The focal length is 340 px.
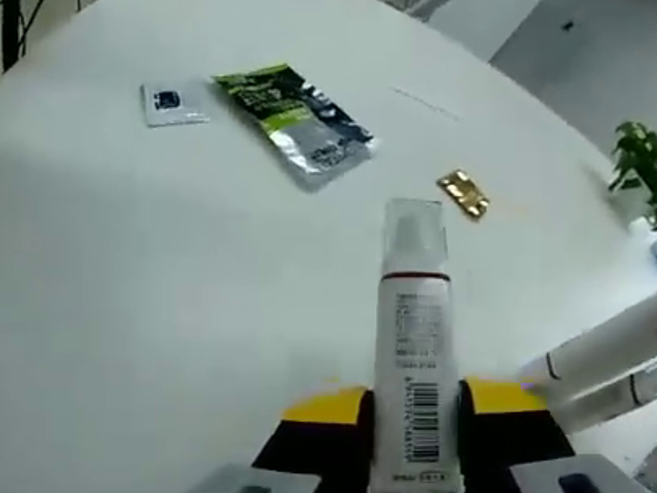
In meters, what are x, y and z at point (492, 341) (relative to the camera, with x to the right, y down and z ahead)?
(0.136, 0.083, 0.261)

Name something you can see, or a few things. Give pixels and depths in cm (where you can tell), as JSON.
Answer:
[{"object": "white table", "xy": [68, 261]}, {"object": "green packet", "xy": [291, 124], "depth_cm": 30.4}, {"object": "gold sachet", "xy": [461, 192], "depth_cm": 36.9}, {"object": "small card", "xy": [174, 102], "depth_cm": 26.5}, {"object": "slim white bottle", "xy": [412, 354], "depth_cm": 10.1}]

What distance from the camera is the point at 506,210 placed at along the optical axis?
0.400 meters

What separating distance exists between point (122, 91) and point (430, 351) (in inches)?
12.38

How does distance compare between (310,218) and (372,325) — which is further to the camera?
(310,218)

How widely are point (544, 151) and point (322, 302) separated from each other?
707 mm

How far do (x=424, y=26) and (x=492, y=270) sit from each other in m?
0.918

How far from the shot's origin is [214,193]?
236mm

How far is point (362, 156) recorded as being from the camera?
1.084ft

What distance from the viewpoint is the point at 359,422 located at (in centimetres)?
8.8

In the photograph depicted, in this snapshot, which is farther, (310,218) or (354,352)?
(310,218)

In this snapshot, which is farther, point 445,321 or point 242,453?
point 242,453

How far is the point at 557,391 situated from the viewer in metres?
0.228

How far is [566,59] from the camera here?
89.88 inches

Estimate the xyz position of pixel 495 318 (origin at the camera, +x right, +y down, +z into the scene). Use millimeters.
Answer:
(147, 67, 278)

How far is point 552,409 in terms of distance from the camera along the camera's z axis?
243mm

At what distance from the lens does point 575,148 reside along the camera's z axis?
907 millimetres

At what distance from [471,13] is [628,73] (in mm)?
1453
